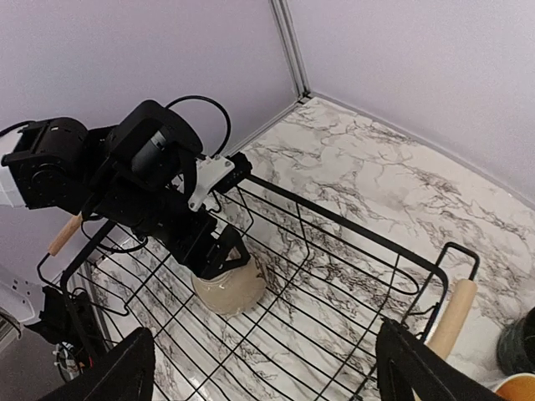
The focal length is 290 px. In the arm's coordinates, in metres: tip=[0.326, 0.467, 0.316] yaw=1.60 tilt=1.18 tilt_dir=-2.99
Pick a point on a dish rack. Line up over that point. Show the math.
Dish rack: pixel (338, 277)
Where the gripper would land: (332, 381)
Offset right in the image ≈ 0.026 m
Offset up in the image ≈ 0.151 m
Image right, in the arm's axes = (cos(yaw), sin(yaw)) = (cos(1.60), sin(1.60)) = (-0.029, 1.000)
Image up, in the arm's axes = (-sin(yaw), cos(yaw)) = (-1.000, -0.029)
Move = offset right · image right + offset up · image up = 0.026 · (-0.029, 1.000) + 0.151 · (-1.000, -0.029) = (-0.152, 0.022) m
Goal = tip + move = (0.326, 0.467) + (-0.152, 0.022) = (0.174, 0.489) m
Distance to move = √((-0.152)² + 0.022²) = 0.154 m
Lined up already (within 0.02 m)? 0.154 ≥ 0.02, so no
